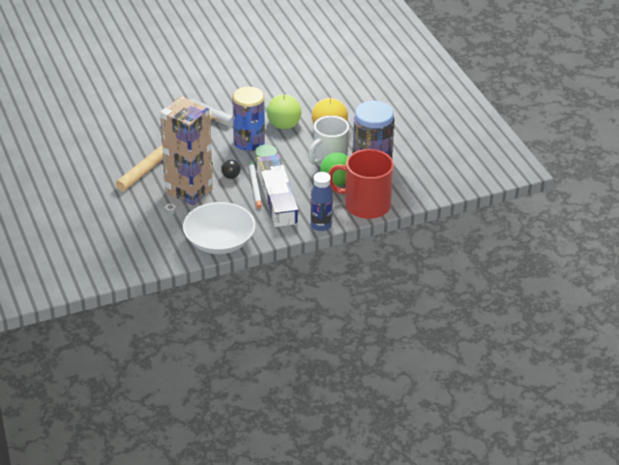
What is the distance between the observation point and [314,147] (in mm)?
2988

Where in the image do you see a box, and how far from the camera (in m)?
(187, 150), 2.862 m

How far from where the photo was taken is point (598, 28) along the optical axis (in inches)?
195.27

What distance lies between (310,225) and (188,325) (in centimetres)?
104.4

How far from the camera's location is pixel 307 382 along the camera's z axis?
3.715 meters

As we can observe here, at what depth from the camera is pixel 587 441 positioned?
3.579 m

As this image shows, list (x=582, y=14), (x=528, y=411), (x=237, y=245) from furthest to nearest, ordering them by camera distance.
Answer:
(x=582, y=14), (x=528, y=411), (x=237, y=245)

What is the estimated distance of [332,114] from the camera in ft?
10.107

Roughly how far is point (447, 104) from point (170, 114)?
2.233ft

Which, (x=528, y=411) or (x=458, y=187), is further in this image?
(x=528, y=411)

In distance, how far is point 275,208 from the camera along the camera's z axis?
288.4cm

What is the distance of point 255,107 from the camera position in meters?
3.008

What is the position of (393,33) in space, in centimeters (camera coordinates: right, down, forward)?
(19.3, -45.8, 342.7)

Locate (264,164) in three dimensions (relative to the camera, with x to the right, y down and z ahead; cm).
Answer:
(-9.0, -13.7, 299.0)

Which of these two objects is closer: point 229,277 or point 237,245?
point 237,245

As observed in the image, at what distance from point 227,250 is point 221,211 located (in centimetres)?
12.4

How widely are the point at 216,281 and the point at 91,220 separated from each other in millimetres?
1109

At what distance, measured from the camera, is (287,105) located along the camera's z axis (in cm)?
309.9

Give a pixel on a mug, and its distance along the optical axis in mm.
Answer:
(367, 183), 2865 mm
